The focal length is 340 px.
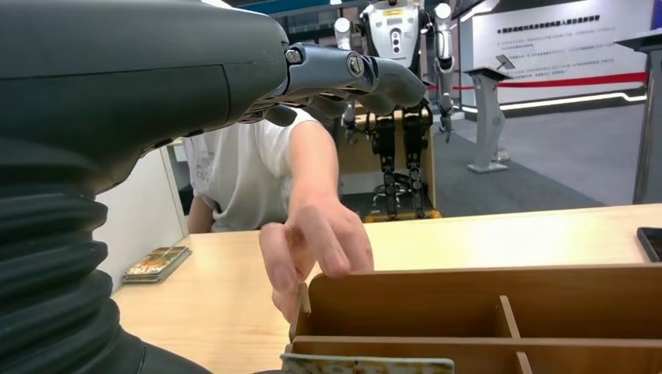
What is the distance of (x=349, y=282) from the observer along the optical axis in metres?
0.170

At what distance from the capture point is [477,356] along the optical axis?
0.135m

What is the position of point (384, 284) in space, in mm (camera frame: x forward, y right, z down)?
(166, 26, 47)

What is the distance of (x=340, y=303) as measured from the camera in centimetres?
17.4

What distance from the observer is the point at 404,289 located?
0.541 feet

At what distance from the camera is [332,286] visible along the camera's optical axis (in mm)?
172

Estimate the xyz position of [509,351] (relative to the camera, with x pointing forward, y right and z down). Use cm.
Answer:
(13.2, 7.0, 6.5)

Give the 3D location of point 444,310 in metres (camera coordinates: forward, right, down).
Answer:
(0.164, 0.055, 0.059)

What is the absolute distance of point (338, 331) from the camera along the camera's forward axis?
180mm

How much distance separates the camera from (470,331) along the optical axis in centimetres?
16.4

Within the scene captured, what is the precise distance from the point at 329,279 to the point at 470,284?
0.068m

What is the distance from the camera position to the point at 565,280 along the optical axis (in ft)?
0.493

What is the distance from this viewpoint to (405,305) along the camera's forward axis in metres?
0.167
